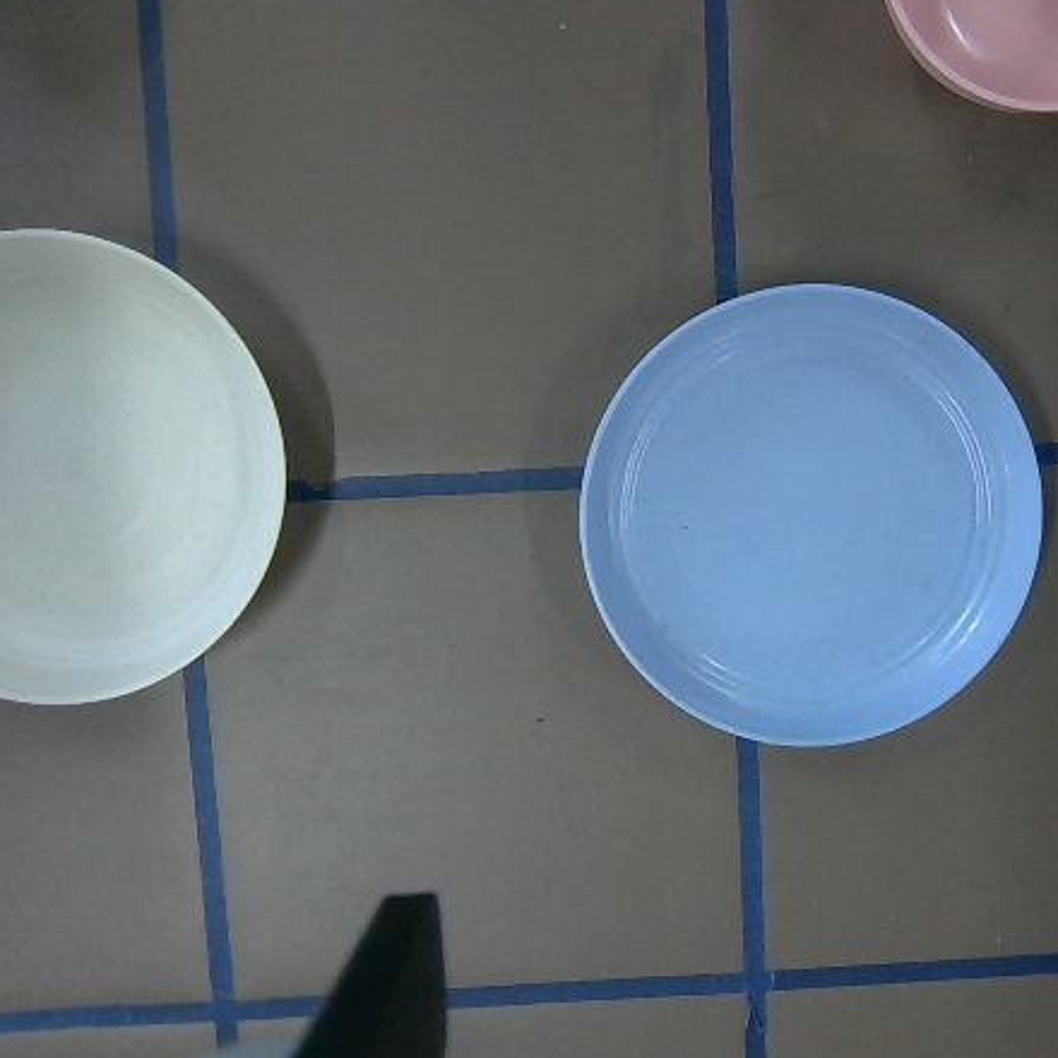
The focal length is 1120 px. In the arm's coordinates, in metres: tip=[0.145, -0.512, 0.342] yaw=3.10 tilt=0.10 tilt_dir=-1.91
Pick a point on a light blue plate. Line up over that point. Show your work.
Light blue plate: at (813, 484)
Spot straight below the gripper: (701, 624)
Offset right in the image ≈ 0.051 m
Offset up in the image ≈ 0.062 m
Image right, in the arm's axes = (cos(yaw), sin(yaw)) = (cos(3.10), sin(3.10)) = (-0.999, 0.042)
Image up, in the arm's axes = (-sin(yaw), cos(yaw)) = (-0.042, -0.999)
Move = offset right · image right + offset up · image up = 0.051 · (-0.999, 0.042) + 0.062 · (-0.042, -0.999) = (-0.054, -0.060) m
New position = tip + move = (0.145, -0.512) + (-0.054, -0.060) = (0.091, -0.572) m
Length of the move = √((-0.054)² + (-0.060)²) = 0.081 m
Lined up before moving (within 0.02 m)? 0.081 ≥ 0.02, so no
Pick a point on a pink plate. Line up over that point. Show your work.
Pink plate: at (1049, 22)
Spot straight below the gripper: (701, 624)
Offset right in the image ≈ 0.155 m
Offset up in the image ≈ 0.260 m
Image right, in the arm's axes = (cos(yaw), sin(yaw)) = (cos(3.10), sin(3.10)) = (-0.999, 0.042)
Image up, in the arm's axes = (-sin(yaw), cos(yaw)) = (-0.042, -0.999)
Move = offset right · image right + offset up · image up = 0.155 · (-0.999, 0.042) + 0.260 · (-0.042, -0.999) = (-0.166, -0.253) m
New position = tip + move = (0.145, -0.512) + (-0.166, -0.253) = (-0.021, -0.765) m
Length of the move = √((-0.166)² + (-0.253)²) = 0.303 m
Lined up before moving (within 0.02 m)? 0.303 ≥ 0.02, so no
